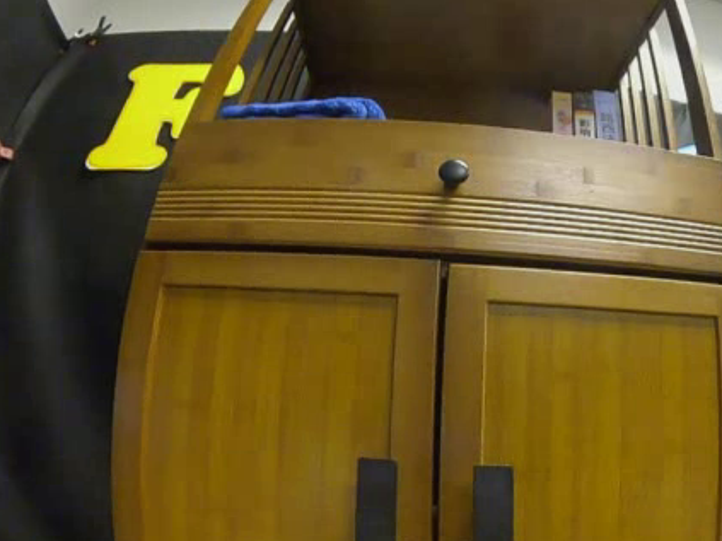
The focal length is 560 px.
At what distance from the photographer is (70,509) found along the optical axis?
815mm

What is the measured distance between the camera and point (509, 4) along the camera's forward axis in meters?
0.793

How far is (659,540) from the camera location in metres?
0.354

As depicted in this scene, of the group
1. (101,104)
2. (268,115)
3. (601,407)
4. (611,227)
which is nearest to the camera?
(601,407)

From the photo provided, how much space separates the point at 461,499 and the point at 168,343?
0.292 m

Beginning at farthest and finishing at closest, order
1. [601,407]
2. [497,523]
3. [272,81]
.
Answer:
1. [272,81]
2. [601,407]
3. [497,523]

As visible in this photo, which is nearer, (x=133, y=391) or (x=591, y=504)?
(x=591, y=504)

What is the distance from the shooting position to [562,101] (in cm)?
81.0

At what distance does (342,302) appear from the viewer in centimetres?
46.3

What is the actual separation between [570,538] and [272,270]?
0.361 metres

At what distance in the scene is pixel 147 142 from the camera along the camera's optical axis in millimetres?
1076

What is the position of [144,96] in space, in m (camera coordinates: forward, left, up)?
(1.127, 0.515, 0.449)

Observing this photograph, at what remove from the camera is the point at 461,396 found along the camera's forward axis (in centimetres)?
42.1

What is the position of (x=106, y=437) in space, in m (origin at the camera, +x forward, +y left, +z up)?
(0.870, 0.477, -0.308)

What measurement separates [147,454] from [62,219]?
0.777 m

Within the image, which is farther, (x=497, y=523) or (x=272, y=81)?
(x=272, y=81)

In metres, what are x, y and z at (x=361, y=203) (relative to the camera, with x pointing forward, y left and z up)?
(0.496, 0.002, 0.068)

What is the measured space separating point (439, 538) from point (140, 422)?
0.909 ft

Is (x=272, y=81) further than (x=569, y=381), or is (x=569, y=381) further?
(x=272, y=81)

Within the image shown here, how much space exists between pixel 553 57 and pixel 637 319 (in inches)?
26.75

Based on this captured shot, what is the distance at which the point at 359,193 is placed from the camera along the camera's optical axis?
1.644ft

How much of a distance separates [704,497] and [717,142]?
43.0 centimetres

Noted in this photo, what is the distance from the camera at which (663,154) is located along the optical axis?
49.0cm
